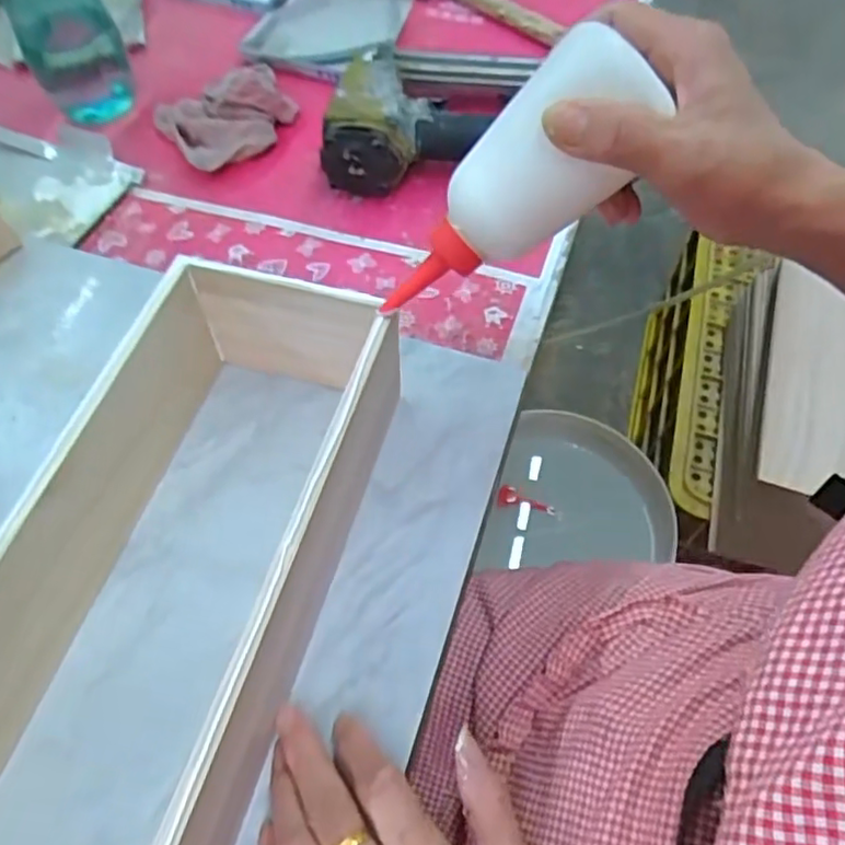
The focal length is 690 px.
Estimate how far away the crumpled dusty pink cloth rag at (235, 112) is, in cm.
57.6
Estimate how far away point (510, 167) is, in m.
0.300
